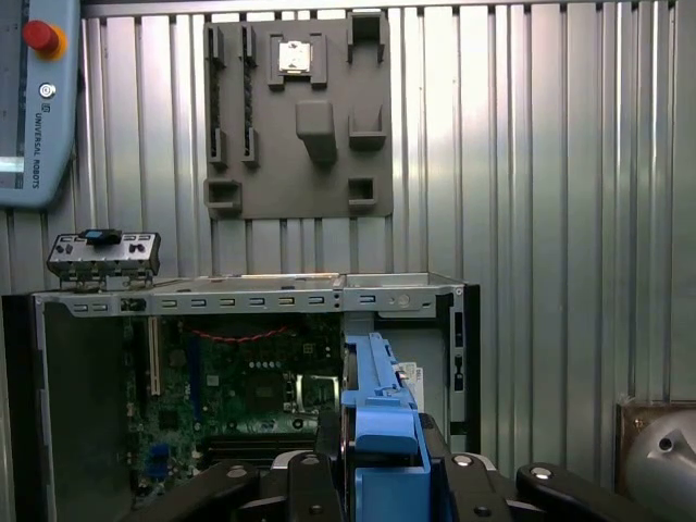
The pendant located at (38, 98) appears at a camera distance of 45 cm.
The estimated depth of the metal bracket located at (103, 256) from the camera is 36 cm.
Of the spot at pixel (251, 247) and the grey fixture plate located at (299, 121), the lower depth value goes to the grey fixture plate located at (299, 121).
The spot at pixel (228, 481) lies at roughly 10 cm from the camera.
